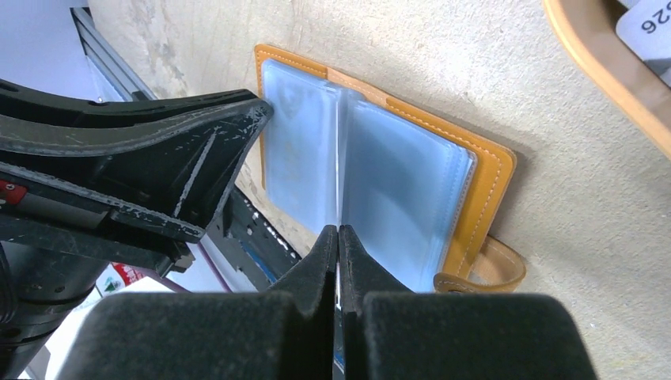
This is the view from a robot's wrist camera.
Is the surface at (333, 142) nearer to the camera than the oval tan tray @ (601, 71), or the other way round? The oval tan tray @ (601, 71)
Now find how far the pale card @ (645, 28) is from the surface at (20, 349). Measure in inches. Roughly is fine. 10 in
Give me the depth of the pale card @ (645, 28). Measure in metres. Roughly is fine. 0.07 m
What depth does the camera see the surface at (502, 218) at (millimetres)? 136 mm
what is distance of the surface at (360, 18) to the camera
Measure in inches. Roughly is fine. 6 in
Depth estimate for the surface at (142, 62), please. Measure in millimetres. 366 mm
